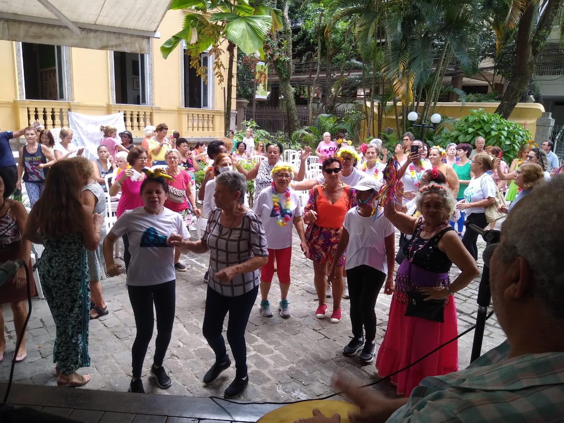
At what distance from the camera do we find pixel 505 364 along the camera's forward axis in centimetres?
96

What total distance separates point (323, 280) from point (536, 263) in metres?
4.10

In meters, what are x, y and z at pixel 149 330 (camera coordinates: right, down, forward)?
(-1.06, 0.95, 3.42)

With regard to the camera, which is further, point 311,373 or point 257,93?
point 257,93

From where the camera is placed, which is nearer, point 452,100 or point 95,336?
point 95,336

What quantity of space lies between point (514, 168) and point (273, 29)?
22.3 feet

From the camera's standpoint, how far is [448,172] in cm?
703

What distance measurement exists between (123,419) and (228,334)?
0.98 meters

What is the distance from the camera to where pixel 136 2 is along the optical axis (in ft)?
15.7

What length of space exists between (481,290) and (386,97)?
15.3 m

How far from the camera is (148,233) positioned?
3.39m

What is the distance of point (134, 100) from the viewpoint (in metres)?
16.1

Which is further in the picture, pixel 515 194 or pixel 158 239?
pixel 515 194

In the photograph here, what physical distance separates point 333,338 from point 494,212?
326cm

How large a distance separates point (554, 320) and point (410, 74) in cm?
1393

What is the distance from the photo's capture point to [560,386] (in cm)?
85

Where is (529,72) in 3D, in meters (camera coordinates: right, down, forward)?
(8.50, -4.75, 14.70)

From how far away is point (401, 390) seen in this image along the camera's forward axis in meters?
3.42

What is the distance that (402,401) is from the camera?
54.9 inches

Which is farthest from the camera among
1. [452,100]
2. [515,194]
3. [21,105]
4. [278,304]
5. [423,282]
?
[452,100]

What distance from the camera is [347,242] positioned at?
4.33 meters

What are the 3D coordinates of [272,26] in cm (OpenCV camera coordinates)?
(-22, -461, 1065)

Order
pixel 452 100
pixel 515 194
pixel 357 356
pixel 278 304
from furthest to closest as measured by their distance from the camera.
pixel 452 100, pixel 515 194, pixel 278 304, pixel 357 356
